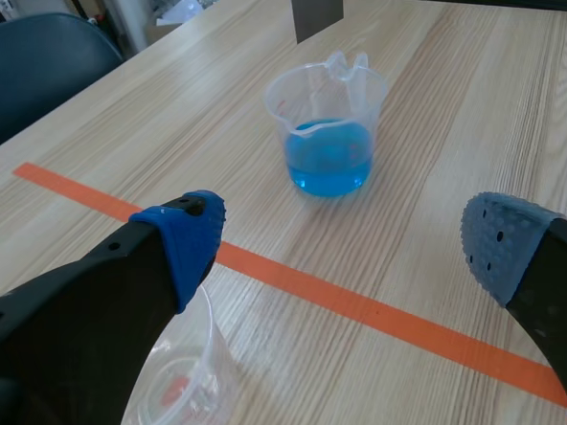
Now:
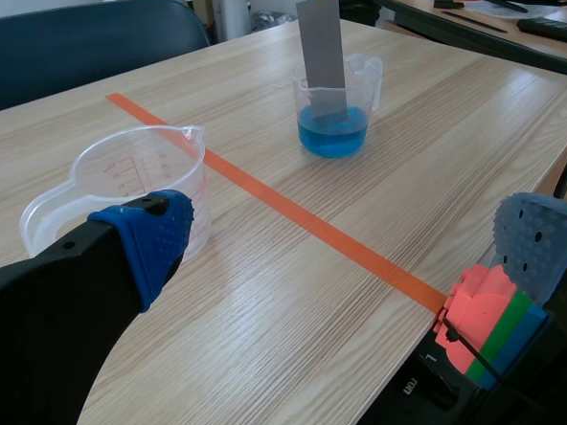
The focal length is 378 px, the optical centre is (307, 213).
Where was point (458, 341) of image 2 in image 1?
out of view
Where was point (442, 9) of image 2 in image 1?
out of view
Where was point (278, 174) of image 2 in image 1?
[283, 239]
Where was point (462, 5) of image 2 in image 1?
out of view
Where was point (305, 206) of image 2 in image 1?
[336, 281]
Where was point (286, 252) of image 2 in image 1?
[343, 365]
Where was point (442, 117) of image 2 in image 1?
[439, 99]
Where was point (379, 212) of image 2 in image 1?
[431, 264]
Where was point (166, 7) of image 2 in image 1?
[53, 24]
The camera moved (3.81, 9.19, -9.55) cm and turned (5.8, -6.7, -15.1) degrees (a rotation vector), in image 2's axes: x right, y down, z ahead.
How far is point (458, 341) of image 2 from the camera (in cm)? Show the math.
Same point in image 1: out of view, so can't triangulate
Depth by eye ~ 25.9 cm
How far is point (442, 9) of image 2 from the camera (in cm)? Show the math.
Same point in image 1: out of view, so can't triangulate
Depth by eye ~ 87.7 cm
